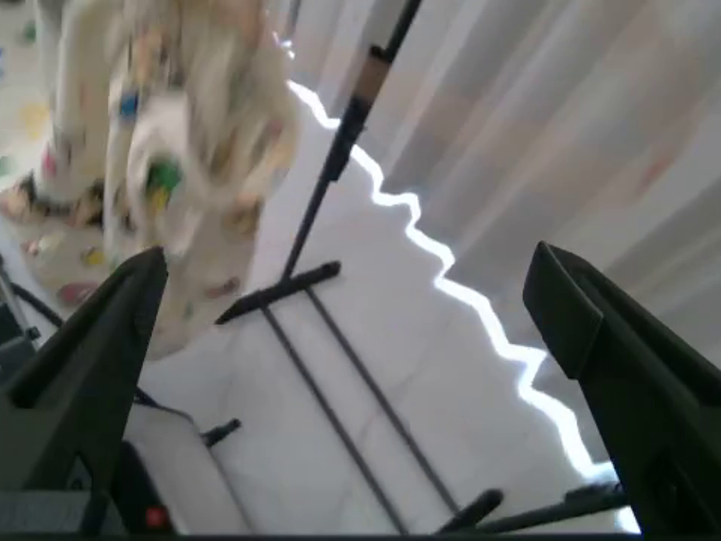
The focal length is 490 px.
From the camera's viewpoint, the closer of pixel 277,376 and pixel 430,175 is pixel 277,376.
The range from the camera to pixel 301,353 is 4.0 ft.
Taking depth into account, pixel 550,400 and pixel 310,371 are 2.2 ft apart.
